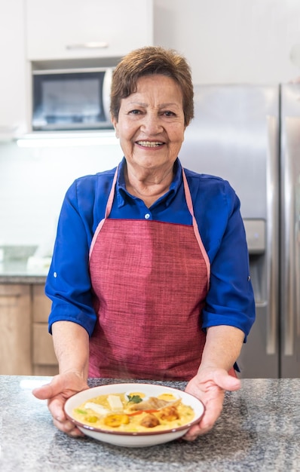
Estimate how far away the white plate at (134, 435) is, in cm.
82.0
